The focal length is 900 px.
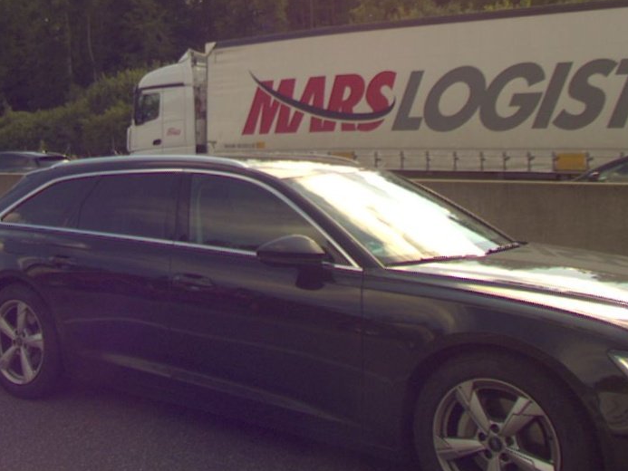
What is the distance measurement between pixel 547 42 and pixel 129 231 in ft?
48.5

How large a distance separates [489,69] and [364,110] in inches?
113

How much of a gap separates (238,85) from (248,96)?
41 centimetres

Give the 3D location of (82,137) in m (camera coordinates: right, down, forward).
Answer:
(-13.76, -5.67, 52.70)

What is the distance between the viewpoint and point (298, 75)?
2112 cm

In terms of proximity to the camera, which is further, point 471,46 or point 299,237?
point 471,46

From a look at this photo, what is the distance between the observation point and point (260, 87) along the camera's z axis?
21.7 metres

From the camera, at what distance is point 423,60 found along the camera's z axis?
19577 mm

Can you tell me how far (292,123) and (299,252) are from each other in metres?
16.2

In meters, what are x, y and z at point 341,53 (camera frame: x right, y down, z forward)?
(0.61, -3.97, 20.53)

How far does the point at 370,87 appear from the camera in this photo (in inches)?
796

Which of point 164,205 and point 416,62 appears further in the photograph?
point 416,62

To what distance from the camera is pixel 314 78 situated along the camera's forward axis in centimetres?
2092

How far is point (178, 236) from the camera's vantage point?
15.8 ft

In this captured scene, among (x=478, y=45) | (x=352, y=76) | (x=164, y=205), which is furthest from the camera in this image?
(x=352, y=76)

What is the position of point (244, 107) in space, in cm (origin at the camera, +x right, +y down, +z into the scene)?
(-169, -304, 2201)

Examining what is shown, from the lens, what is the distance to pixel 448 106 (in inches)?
764

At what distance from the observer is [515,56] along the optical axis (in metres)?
18.6

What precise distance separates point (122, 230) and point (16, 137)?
5092 centimetres

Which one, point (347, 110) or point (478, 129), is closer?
point (478, 129)

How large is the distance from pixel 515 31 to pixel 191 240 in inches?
598

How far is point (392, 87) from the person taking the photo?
1996cm

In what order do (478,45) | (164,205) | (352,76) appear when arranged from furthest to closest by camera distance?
1. (352,76)
2. (478,45)
3. (164,205)
